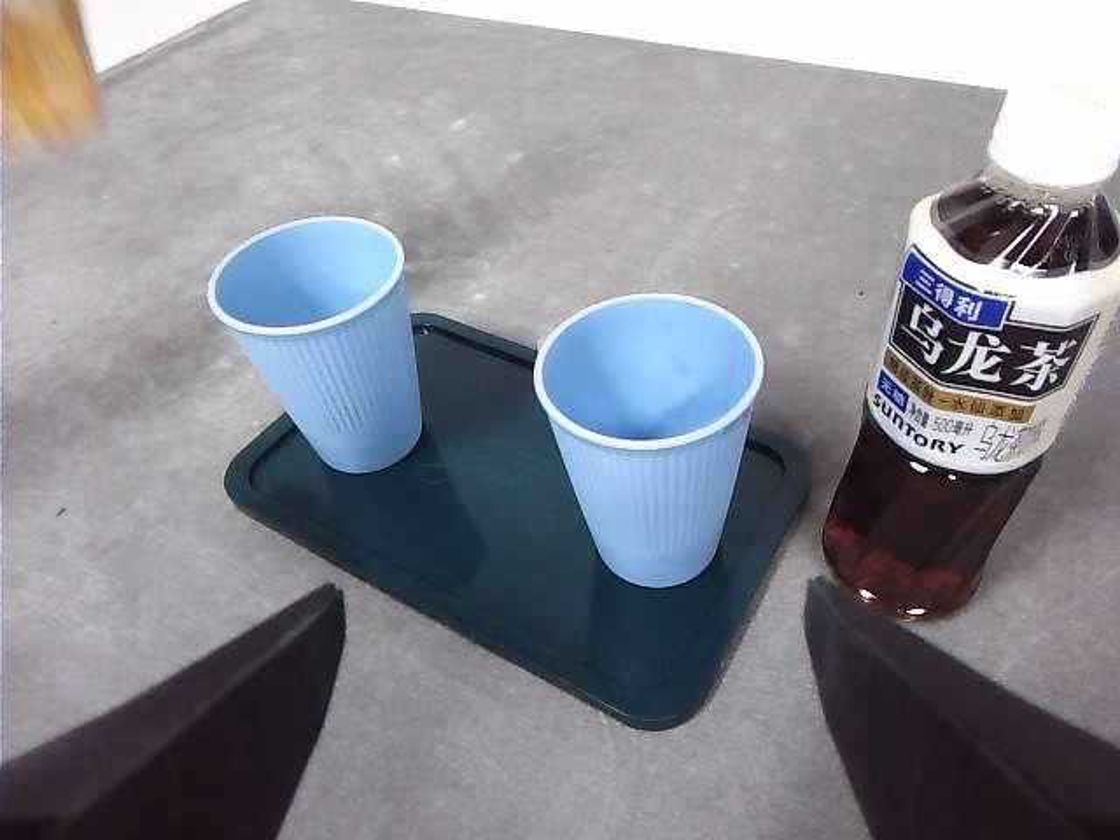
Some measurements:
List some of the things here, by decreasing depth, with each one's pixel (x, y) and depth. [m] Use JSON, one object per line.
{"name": "light blue cup", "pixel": [319, 307], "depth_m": 0.383}
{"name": "dark green tray", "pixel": [482, 531], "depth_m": 0.367}
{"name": "light blue cup", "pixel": [648, 399], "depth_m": 0.337}
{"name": "oolong tea bottle", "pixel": [1007, 293], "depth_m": 0.211}

